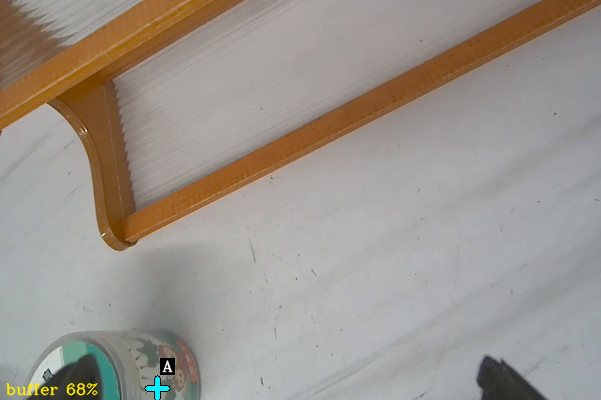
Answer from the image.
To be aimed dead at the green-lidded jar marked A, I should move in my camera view down.
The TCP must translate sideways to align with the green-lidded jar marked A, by 8.5 cm left.
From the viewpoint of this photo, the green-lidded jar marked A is 27.3 cm away.
